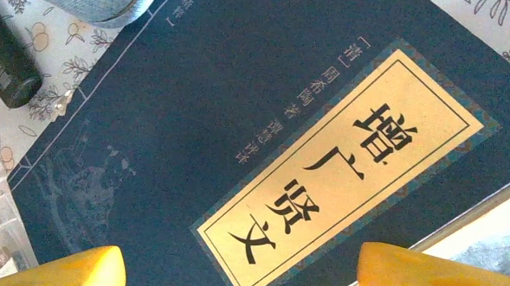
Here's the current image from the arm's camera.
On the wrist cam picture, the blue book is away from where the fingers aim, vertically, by 3.1 cm up.
